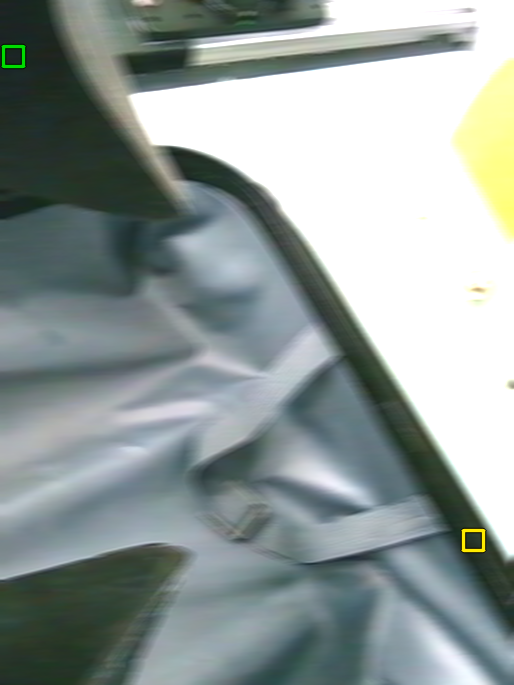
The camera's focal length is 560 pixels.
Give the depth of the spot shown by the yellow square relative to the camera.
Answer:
11.3 inches
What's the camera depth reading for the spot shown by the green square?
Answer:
3.1 inches
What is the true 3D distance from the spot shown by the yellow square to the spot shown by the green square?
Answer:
11.5 inches
